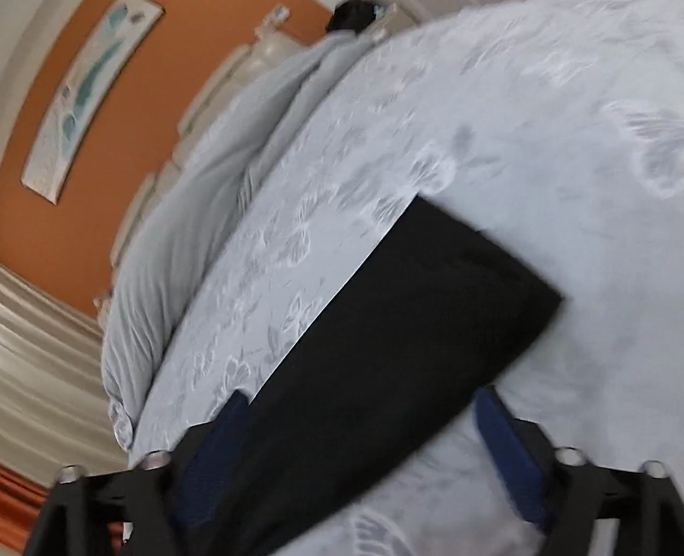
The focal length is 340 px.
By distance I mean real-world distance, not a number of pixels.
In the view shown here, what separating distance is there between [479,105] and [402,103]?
180mm

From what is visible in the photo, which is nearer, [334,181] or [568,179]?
[568,179]

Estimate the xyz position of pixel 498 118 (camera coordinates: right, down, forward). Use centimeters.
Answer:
(13.7, -14.6, 25.6)

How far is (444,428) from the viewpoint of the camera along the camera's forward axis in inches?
6.43

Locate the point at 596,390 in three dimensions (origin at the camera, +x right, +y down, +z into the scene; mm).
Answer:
(111, 48, 111)

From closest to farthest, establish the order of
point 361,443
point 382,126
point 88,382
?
point 361,443 < point 382,126 < point 88,382

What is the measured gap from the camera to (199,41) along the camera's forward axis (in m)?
1.508

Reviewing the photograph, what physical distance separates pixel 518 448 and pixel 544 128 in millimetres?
236

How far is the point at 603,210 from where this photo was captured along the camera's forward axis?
0.472 ft

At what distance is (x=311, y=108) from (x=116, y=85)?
1.531 meters

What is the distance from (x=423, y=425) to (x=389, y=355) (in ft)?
0.194

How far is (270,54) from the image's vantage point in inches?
58.33

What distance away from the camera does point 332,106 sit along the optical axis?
0.813 meters

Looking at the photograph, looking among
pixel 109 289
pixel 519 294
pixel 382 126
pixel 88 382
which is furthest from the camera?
pixel 109 289

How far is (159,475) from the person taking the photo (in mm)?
61

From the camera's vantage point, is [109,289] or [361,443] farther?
[109,289]

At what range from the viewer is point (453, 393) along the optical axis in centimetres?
17.1

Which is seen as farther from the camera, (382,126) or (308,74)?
(308,74)

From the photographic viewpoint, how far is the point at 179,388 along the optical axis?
67.4 centimetres

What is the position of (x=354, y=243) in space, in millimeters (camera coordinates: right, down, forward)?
(13, -35, 342)

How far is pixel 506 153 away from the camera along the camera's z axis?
228 millimetres

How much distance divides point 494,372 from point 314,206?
0.392 metres

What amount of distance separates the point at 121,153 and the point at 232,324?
73.28 inches
